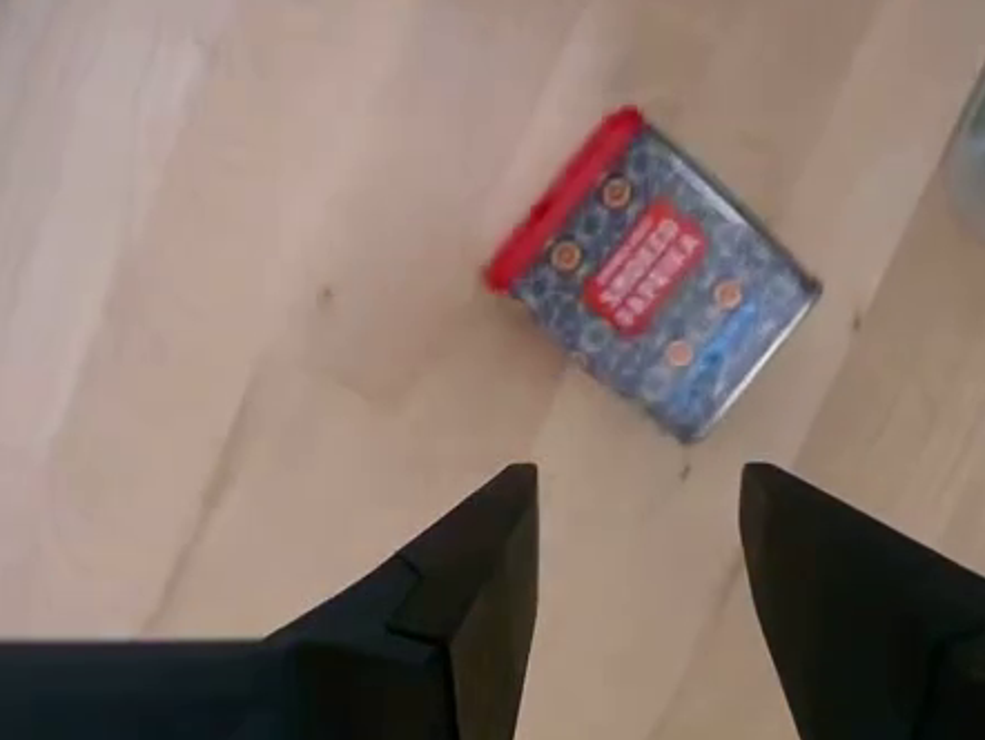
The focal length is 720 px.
Is the red-lidded paprika tin at (651, 275) too wide to be grasped by fingers that can open only to 1.6 inches?
Yes.

The red-lidded paprika tin at (651, 275) doesn't move. Which direction in the frame, up or down, does the red lid have to travel to reach it?
Down.

Which lateral direction should the red-lidded paprika tin at (651, 275) be displaced in so that it is horizontally centred in the frame, the camera remaining stationary?
Left.

